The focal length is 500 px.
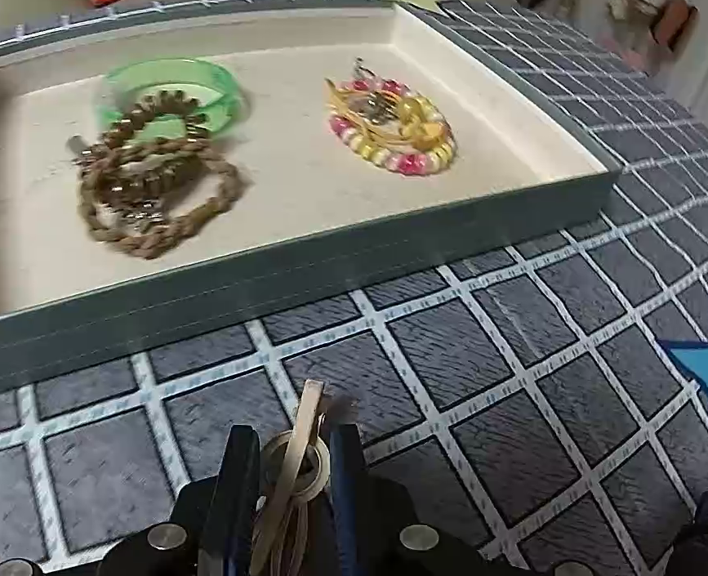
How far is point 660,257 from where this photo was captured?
0.240 meters

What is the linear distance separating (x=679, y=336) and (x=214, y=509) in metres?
0.218

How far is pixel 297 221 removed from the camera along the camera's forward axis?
196mm

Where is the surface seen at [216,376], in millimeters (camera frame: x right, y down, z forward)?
(-42, 27, 150)

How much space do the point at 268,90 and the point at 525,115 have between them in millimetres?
146

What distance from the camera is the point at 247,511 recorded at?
9.0cm

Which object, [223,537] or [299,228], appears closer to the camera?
[223,537]

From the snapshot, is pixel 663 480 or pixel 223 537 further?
pixel 663 480

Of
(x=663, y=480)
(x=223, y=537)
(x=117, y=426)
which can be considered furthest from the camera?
(x=663, y=480)

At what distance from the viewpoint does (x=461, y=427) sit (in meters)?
0.154

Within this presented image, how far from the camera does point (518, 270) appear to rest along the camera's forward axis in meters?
0.208

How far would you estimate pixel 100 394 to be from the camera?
0.137m

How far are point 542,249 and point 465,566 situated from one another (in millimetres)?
175

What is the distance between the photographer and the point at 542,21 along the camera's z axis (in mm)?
518

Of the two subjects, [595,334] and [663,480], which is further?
[595,334]

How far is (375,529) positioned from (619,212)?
245 mm

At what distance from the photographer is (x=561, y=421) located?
16.1 cm

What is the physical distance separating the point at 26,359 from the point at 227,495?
0.081 metres

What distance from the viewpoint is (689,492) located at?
151mm

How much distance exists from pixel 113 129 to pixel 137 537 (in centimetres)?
16.2

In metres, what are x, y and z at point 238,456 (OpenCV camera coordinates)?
(-0.025, 0.037, 0.103)

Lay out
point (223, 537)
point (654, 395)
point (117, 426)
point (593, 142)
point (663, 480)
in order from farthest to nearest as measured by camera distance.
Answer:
point (593, 142) > point (654, 395) > point (663, 480) > point (117, 426) > point (223, 537)

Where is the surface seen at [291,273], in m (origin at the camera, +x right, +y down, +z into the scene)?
(-0.019, -0.005, 0.155)
